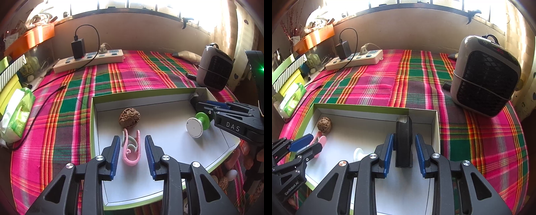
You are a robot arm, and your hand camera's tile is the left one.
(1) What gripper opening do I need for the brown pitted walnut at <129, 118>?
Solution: I'd say 0.031 m.
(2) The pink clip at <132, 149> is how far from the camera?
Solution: The camera is 0.119 m from the pink clip at <132, 149>.
